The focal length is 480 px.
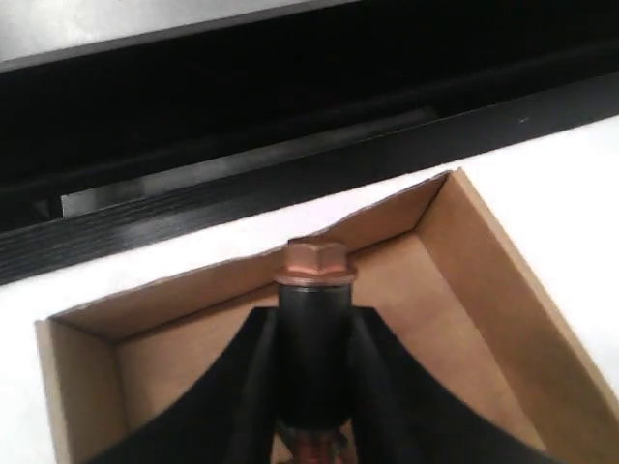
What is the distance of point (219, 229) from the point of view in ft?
0.669

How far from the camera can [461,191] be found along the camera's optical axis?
0.532 feet

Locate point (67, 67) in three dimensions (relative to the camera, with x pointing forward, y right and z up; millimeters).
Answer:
(162, -81, 48)

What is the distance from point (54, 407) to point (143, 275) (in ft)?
0.208

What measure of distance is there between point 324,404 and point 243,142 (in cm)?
14.4

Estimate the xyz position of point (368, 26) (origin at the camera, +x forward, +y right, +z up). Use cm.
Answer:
(19.3, 2.4, 7.4)

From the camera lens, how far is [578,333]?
194 millimetres

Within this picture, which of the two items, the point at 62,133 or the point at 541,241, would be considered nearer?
the point at 62,133

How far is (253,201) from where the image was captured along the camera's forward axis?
216 mm

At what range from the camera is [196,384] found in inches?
3.21

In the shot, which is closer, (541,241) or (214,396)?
(214,396)

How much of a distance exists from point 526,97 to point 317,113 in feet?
0.374

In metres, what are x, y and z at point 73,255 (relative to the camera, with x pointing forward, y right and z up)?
(0.200, -0.098, -0.018)

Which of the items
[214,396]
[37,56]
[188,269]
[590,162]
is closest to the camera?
[214,396]

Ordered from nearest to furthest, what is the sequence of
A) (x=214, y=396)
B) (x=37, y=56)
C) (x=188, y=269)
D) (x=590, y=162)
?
(x=214, y=396)
(x=37, y=56)
(x=188, y=269)
(x=590, y=162)

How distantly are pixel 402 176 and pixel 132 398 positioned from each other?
14.5cm

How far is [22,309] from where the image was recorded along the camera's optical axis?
0.184 metres

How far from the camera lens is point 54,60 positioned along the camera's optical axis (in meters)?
0.167

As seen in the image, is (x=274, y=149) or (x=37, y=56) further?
(x=274, y=149)

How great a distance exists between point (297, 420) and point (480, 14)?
183 mm

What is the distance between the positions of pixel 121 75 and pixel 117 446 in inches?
5.50

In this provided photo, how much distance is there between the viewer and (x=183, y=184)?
22.8 cm

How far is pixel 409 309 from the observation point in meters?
0.189
